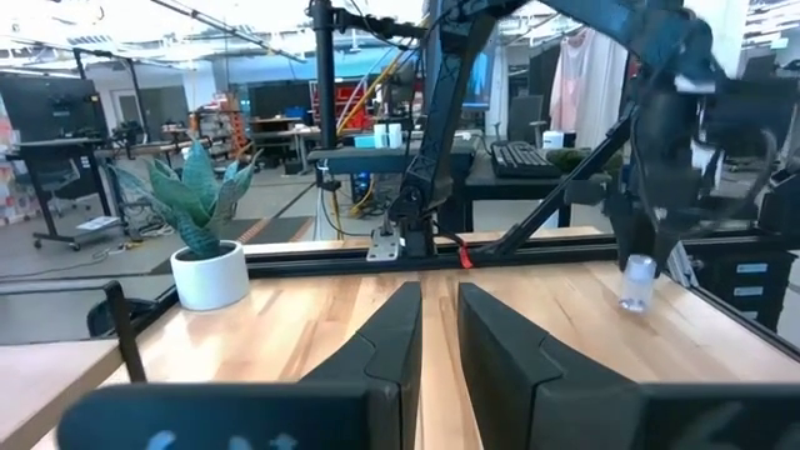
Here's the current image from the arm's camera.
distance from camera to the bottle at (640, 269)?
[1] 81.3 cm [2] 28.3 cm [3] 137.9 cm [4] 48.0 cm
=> 4
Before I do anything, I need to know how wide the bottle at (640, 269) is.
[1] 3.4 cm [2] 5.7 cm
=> 1
